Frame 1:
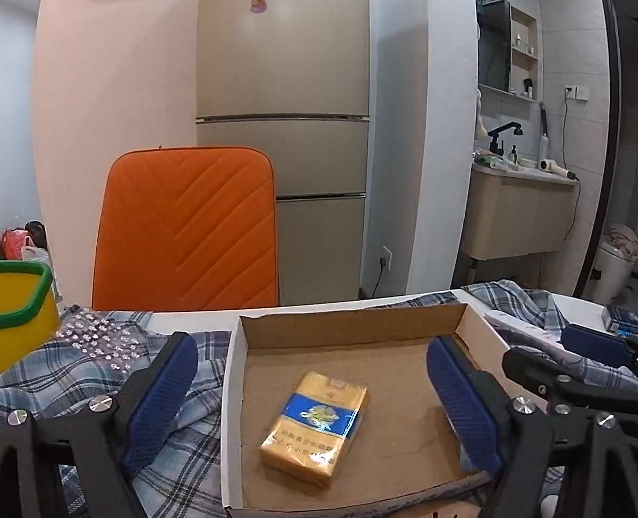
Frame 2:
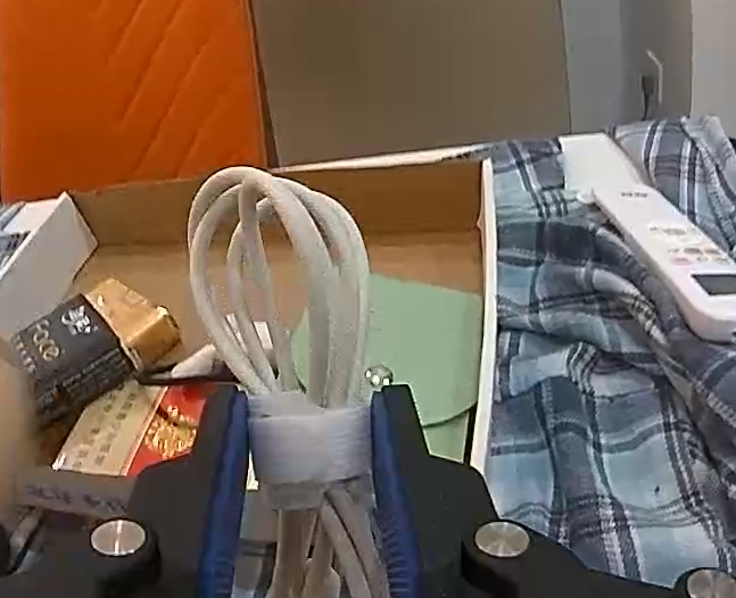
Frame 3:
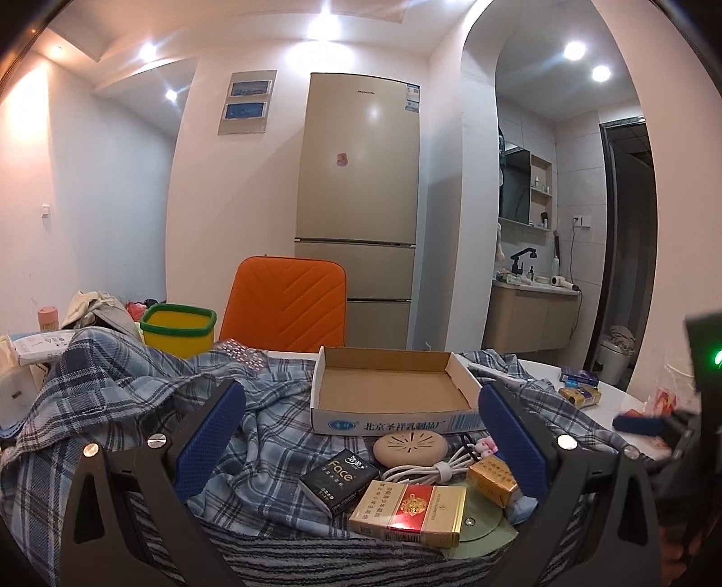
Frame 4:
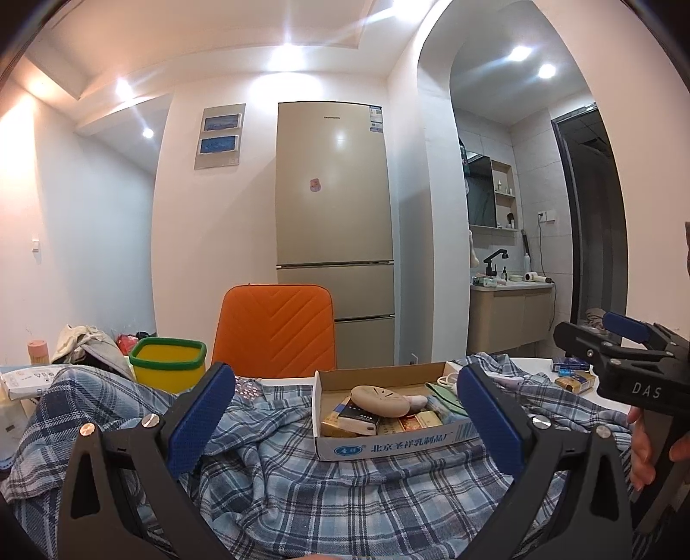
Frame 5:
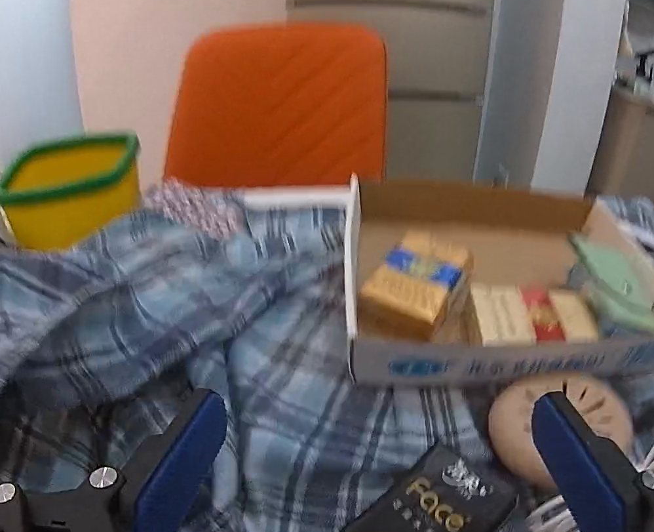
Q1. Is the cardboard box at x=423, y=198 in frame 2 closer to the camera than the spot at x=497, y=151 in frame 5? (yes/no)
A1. Yes.

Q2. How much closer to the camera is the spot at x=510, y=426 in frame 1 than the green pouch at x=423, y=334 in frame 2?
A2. 19.5 centimeters.

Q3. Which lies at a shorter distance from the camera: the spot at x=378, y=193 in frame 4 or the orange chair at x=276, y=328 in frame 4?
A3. The orange chair at x=276, y=328 in frame 4.

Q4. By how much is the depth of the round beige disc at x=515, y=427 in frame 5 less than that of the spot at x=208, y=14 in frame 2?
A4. 38.4 centimeters.

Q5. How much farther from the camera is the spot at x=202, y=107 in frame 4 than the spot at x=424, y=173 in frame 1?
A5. 25.5 centimeters.

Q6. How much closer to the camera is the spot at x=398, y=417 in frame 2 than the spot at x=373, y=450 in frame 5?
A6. 6.9 centimeters.

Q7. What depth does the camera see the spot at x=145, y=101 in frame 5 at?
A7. 142.4 centimeters.

